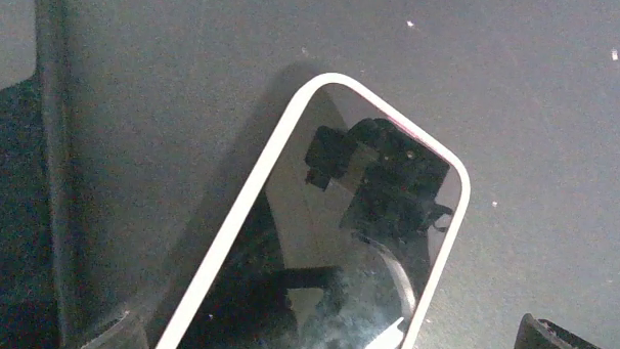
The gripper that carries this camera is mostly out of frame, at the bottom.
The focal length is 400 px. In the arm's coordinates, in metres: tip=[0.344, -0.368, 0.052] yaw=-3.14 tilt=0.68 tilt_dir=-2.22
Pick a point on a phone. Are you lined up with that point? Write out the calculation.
Phone: pixel (284, 344)
Spot straight below the gripper: (286, 315)
Error right in the picture ≈ 0.000 m
Error up in the picture ≈ -0.008 m
Picture right, in the arm's axes = (cos(yaw), sin(yaw)) = (cos(-3.14), sin(-3.14)) = (-1.000, -0.002)
Picture up, in the arm's axes = (-sin(yaw), cos(yaw)) = (0.002, -1.000)
Move = error right × picture right + error up × picture up = 0.000 × (-1.000, -0.002) + (-0.008) × (0.002, -1.000) = (0.000, 0.008) m
Target = tip + move = (0.344, -0.368) + (0.000, 0.008) = (0.344, -0.360) m
Distance to move = √(0.000² + 0.008²) = 0.008 m
Lined up (within 0.02 m)? 0.008 < 0.02, so yes
